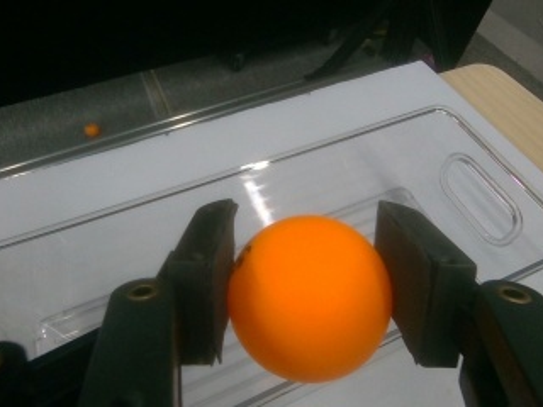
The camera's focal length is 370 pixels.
Query: Pick the farther one: the point at (160, 102) or the point at (24, 284).
[A] the point at (24, 284)
[B] the point at (160, 102)
Result: B
Query: Please tell me the depth of the point at (189, 58) as seen from the camera.
[A] 132.1 centimeters
[B] 68.1 centimeters
[C] 18.1 centimeters
[D] 35.1 centimeters
Result: A
Query: Judge whether the point at (445, 26) lies more than 60 centimeters away from the camera.
[A] No
[B] Yes
Result: B
Query: For my depth test, please say which of the point at (411, 151) and the point at (22, 116) is the farther object.
[A] the point at (22, 116)
[B] the point at (411, 151)
Result: A
